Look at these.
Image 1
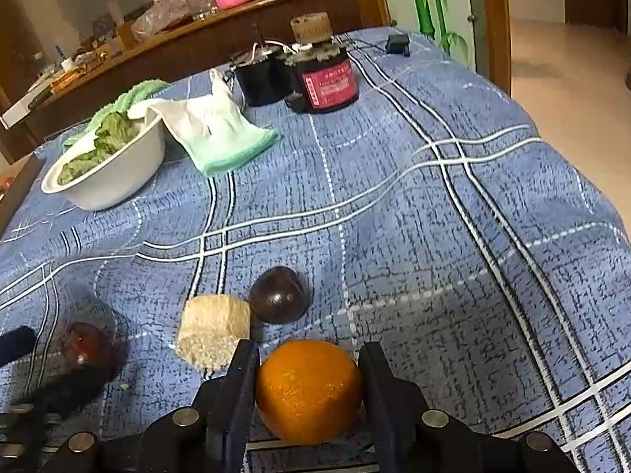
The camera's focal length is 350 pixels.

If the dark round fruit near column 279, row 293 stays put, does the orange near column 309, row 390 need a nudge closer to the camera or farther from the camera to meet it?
farther

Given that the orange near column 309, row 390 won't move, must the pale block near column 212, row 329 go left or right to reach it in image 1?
right

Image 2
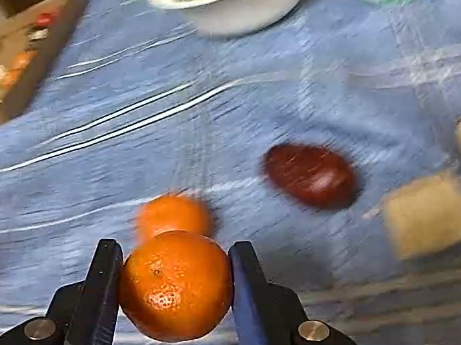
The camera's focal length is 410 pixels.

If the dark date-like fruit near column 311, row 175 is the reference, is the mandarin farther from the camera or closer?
closer

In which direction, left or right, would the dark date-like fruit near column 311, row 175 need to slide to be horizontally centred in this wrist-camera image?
left

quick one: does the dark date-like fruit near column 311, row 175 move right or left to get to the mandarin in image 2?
left

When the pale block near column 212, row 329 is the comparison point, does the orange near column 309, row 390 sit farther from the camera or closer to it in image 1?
closer

